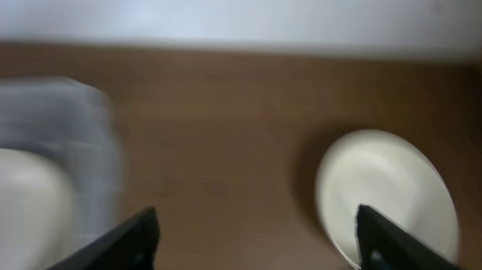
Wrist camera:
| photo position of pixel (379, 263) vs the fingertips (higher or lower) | lower |
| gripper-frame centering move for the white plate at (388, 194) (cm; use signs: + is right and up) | [22.7, -20.9] |
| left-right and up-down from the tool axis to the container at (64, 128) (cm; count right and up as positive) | [-29.7, -9.8] |
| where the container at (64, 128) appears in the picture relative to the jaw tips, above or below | above |
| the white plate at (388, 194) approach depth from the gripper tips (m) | 0.271 |
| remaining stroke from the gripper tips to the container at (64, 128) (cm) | 29.1 |
